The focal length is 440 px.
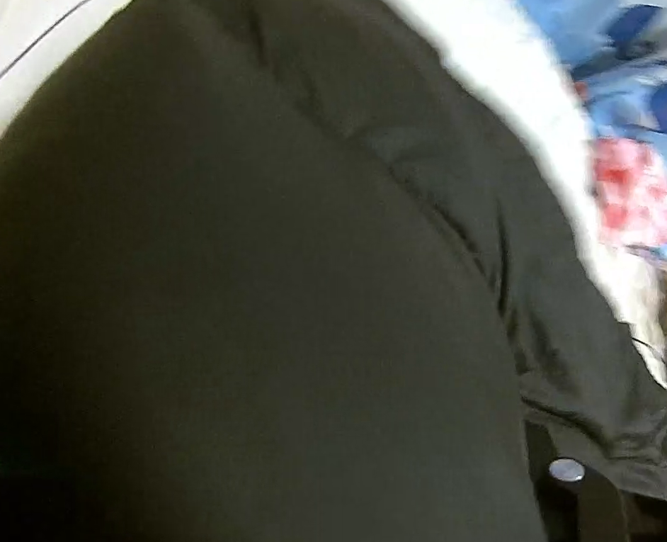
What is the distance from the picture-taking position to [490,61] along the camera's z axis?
0.641 m

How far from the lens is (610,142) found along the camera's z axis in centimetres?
81.4

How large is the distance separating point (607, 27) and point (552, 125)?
45.3 centimetres

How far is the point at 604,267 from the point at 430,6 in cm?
59.9

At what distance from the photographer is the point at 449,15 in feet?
1.899

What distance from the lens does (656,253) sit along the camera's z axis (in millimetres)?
962

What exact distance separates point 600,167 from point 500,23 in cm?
39.7

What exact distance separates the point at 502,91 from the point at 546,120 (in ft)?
0.501

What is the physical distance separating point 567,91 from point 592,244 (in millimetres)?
391

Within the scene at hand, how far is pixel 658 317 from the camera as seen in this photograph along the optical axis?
926mm

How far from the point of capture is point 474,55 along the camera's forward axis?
0.605 meters

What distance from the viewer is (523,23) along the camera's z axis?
0.781m

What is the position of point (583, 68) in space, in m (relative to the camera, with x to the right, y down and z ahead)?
(0.667, -0.581, 0.975)

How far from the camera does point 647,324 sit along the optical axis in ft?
2.843

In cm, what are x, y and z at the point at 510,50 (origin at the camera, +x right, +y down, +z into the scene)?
(31.5, -42.2, 69.8)

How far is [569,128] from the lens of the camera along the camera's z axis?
31.43 inches

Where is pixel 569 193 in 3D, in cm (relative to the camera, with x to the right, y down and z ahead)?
(42.5, -14.6, 70.4)
